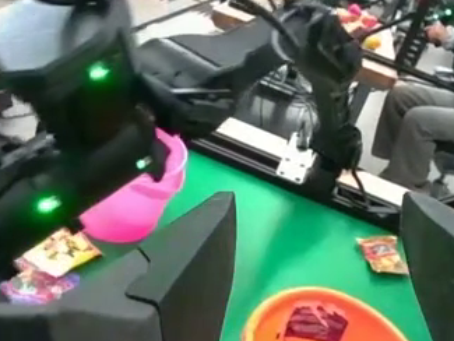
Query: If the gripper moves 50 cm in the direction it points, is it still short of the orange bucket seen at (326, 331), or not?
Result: nope
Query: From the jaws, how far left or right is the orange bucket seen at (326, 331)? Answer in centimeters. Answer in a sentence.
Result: For the fingers to line up with the orange bucket seen at (326, 331), the hand should shift 3.1 cm to the right.
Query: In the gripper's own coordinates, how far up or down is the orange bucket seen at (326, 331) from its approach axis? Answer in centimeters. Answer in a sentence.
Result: From the hand camera's perspective, the orange bucket seen at (326, 331) is offset from the gripper centerline by 28.1 cm down.
